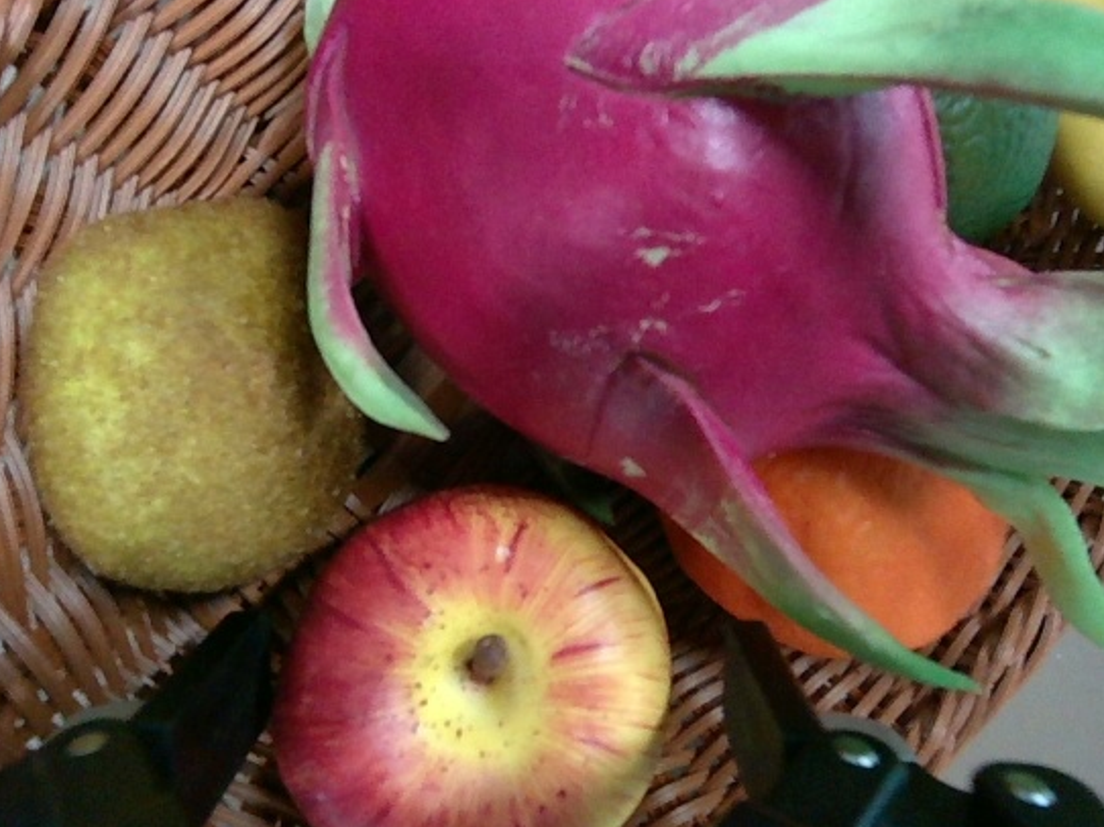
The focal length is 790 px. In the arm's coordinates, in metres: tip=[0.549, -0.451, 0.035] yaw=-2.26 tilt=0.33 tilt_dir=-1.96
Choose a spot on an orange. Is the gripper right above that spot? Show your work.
Orange: pixel (897, 532)
Where the gripper would land: (498, 665)
Offset right in the picture ~ 0.069 m
Offset up in the picture ~ 0.030 m
Picture right, in the arm's axes = (cos(yaw), sin(yaw)) = (cos(-2.26), sin(-2.26)) = (-0.636, -0.772)
Picture up, in the arm's axes = (-sin(yaw), cos(yaw)) = (0.772, -0.636)
Move = offset right * picture right + offset up * picture up = 0.069 * (-0.636, -0.772) + 0.030 * (0.772, -0.636) = (-0.021, -0.072) m
Target = tip + move = (0.549, -0.451) + (-0.021, -0.072) = (0.528, -0.523) m
Distance to move = sqrt((-0.021)**2 + (-0.072)**2) = 0.075 m
Lined up (within 0.02 m)? 0.075 >= 0.02, so no
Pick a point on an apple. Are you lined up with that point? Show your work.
Apple: pixel (471, 695)
Where the gripper would land: (498, 665)
Offset right in the picture ~ -0.013 m
Offset up in the picture ~ 0.008 m (measured in the arm's xy plane; from this camera angle, the point appears below the landing spot)
Picture right, in the arm's axes = (cos(yaw), sin(yaw)) = (cos(-2.26), sin(-2.26)) = (-0.636, -0.772)
Picture up, in the arm's axes = (-sin(yaw), cos(yaw)) = (0.772, -0.636)
Move = offset right * picture right + offset up * picture up = -0.013 * (-0.636, -0.772) + 0.008 * (0.772, -0.636) = (0.014, 0.005) m
Target = tip + move = (0.549, -0.451) + (0.014, 0.005) = (0.563, -0.446) m
Distance to move = sqrt(0.014**2 + 0.005**2) = 0.015 m
Lined up (within 0.02 m)? 0.015 < 0.02, so yes
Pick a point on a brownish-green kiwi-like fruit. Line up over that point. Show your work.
Brownish-green kiwi-like fruit: pixel (196, 434)
Where the gripper would land: (498, 665)
Offset right in the picture ~ -0.055 m
Offset up in the picture ~ 0.052 m
Picture right, in the arm's axes = (cos(yaw), sin(yaw)) = (cos(-2.26), sin(-2.26)) = (-0.636, -0.772)
Picture up, in the arm's axes = (-sin(yaw), cos(yaw)) = (0.772, -0.636)
Move = offset right * picture right + offset up * picture up = -0.055 * (-0.636, -0.772) + 0.052 * (0.772, -0.636) = (0.075, 0.009) m
Target = tip + move = (0.549, -0.451) + (0.075, 0.009) = (0.624, -0.442) m
Distance to move = sqrt(0.075**2 + 0.009**2) = 0.076 m
Lined up already (within 0.02 m)? 0.076 >= 0.02, so no
